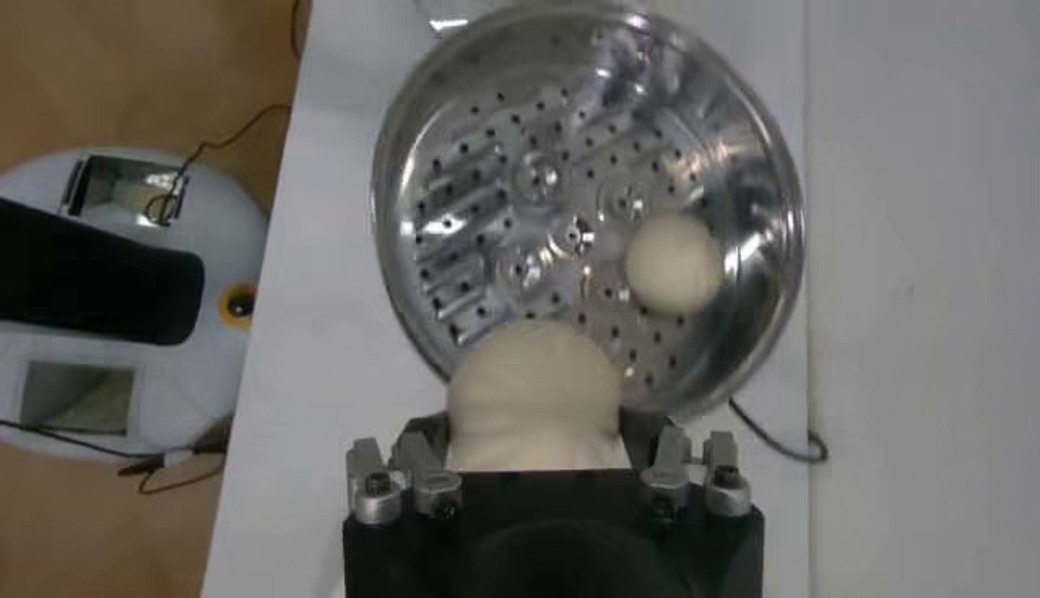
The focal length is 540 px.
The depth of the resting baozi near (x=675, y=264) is 39.3cm.
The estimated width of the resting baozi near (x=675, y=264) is 6.8cm.
